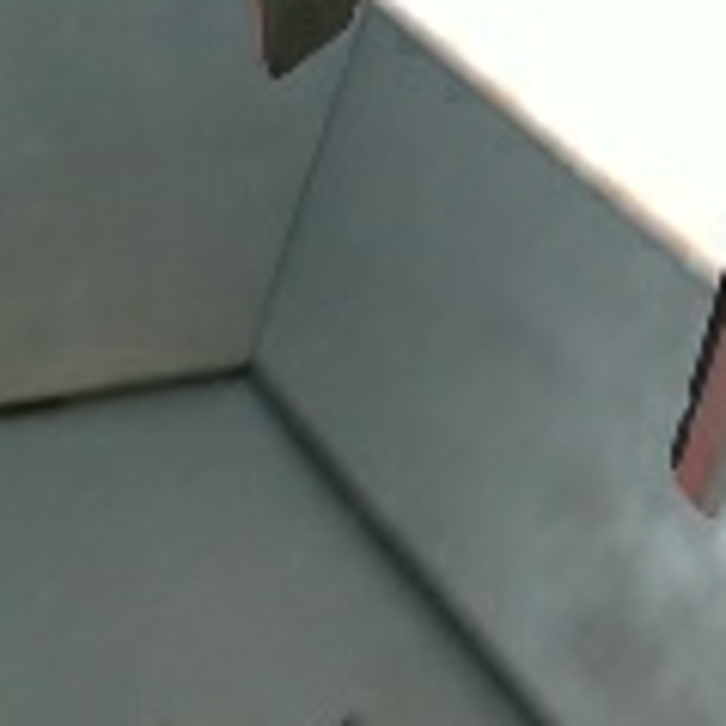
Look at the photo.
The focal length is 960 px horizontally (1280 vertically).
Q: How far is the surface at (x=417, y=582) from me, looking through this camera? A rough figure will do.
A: 49 cm
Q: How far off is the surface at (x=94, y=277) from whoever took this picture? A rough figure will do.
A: 50 cm
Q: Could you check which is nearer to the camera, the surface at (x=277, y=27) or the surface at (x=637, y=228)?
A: the surface at (x=277, y=27)
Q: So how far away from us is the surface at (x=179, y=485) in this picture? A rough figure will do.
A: 48 cm
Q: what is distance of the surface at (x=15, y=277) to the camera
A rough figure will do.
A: 47 cm
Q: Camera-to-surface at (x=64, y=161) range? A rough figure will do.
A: 49 cm
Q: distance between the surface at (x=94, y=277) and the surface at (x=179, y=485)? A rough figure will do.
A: 9 cm
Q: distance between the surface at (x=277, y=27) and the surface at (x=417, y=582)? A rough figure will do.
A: 37 cm
